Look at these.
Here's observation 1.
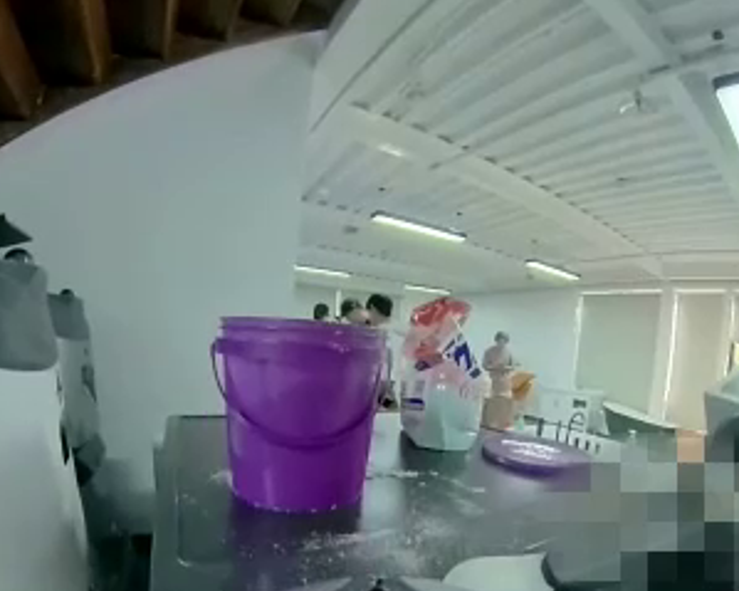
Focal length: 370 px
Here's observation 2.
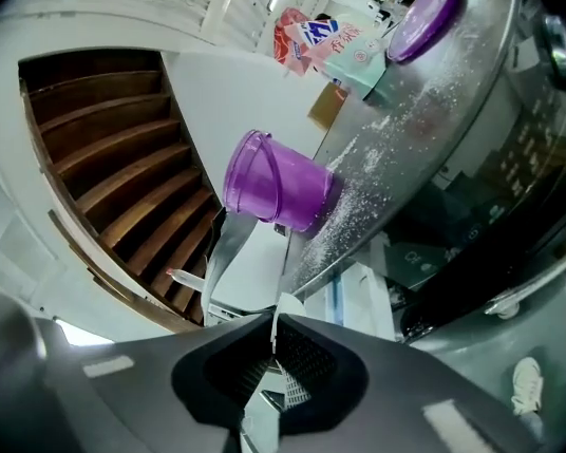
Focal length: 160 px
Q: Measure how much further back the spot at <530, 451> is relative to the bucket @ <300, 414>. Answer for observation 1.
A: around 21.1 cm
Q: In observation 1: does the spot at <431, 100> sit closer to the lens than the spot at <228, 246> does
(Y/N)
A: N
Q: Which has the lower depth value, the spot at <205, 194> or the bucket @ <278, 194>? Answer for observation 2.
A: the bucket @ <278, 194>
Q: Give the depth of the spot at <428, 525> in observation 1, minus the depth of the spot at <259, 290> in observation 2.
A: -25.9 cm
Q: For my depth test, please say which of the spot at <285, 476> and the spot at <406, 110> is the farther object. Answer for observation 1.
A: the spot at <406, 110>
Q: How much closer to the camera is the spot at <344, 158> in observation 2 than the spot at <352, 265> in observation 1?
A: 483.3 cm
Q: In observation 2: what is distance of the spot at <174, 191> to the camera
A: around 123.5 cm
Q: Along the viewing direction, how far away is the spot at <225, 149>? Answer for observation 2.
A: around 145.8 cm
